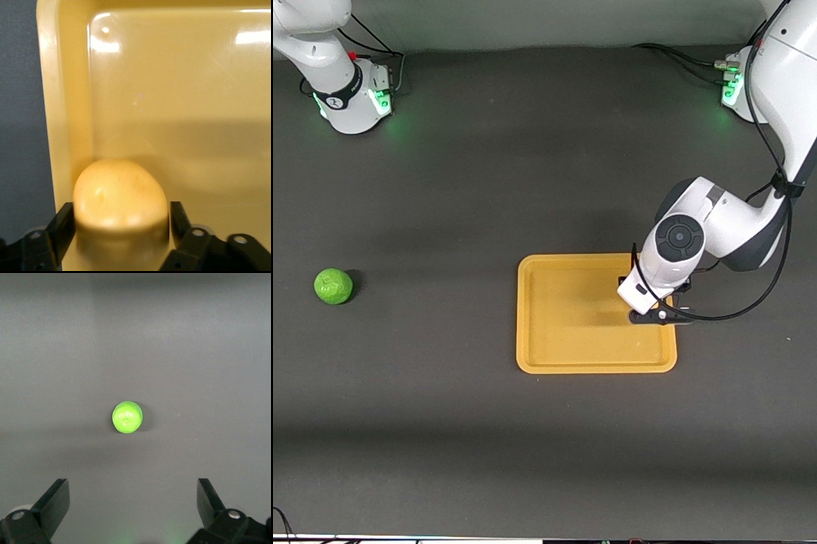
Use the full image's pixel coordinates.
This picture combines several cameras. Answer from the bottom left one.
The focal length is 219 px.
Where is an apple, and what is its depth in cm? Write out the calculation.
Location: (128, 417)
Opposite edges: (127, 401), (127, 433)
Size in pixels = 433 - 401 = 32 px
True size ~ 7.9 cm
Depth = focal length * true size / size in pixels = 219 * 7.9 / 32 = 54.1 cm
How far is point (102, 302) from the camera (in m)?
0.519
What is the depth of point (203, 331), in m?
0.535
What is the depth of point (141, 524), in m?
0.660
